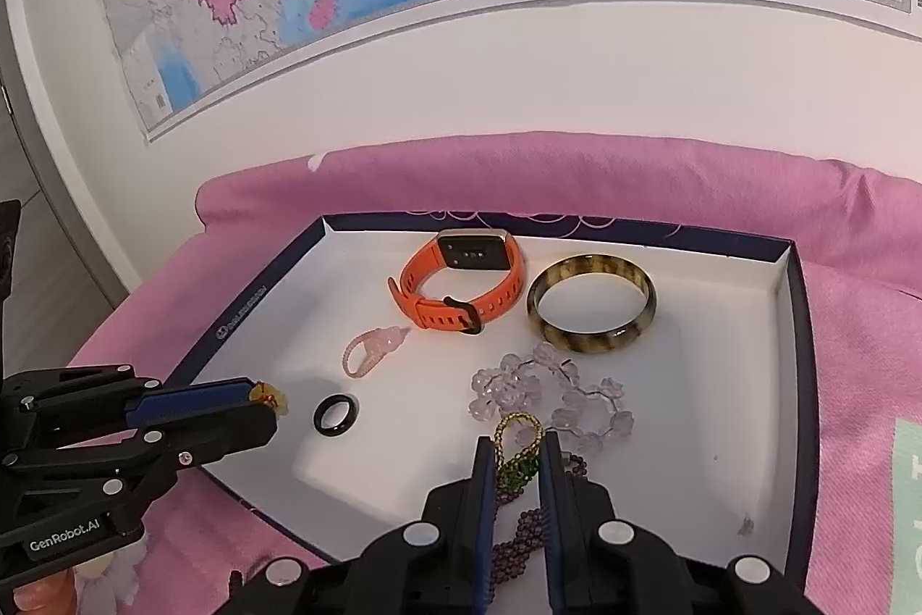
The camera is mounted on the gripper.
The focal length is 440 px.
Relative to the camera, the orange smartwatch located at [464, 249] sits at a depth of 24.2 centimetres.
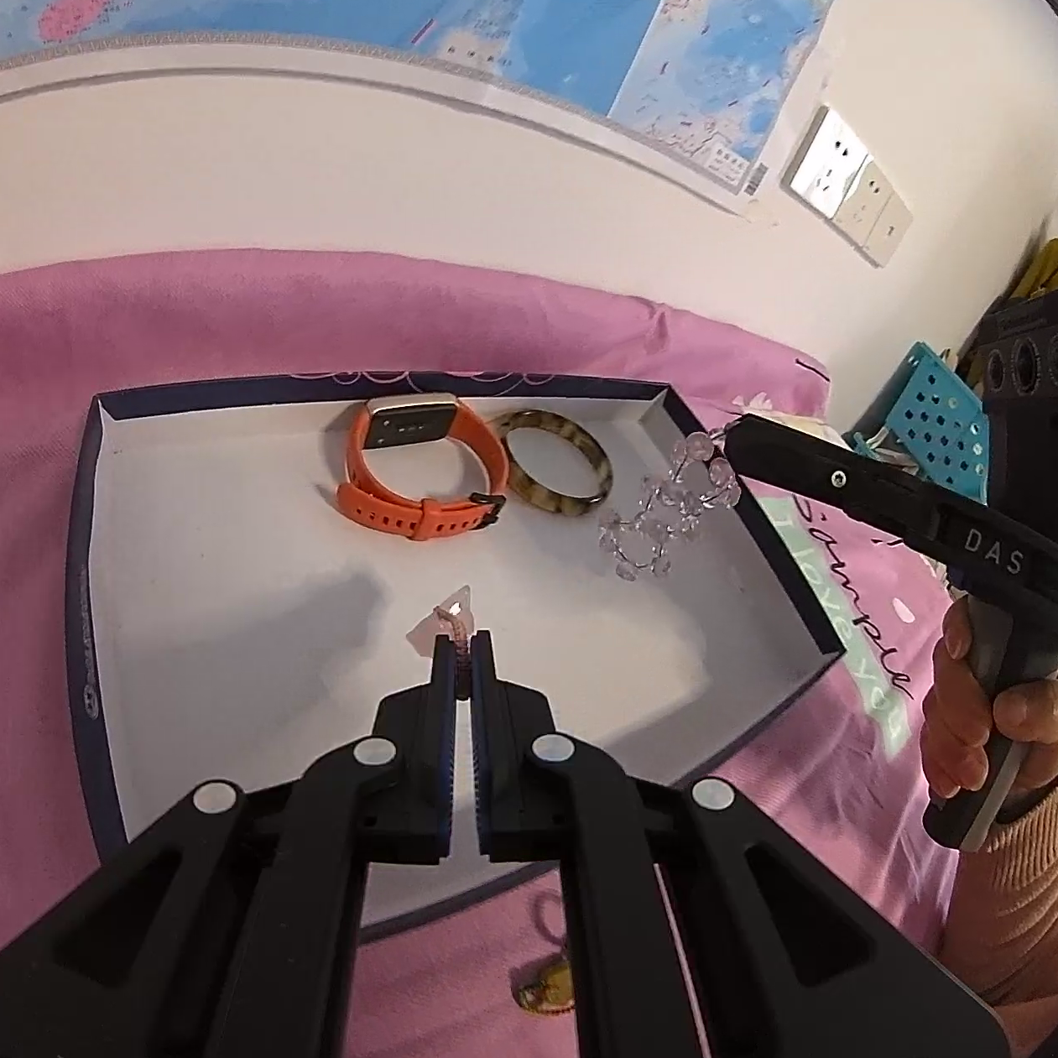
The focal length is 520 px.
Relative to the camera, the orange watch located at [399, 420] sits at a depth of 21.0 centimetres.
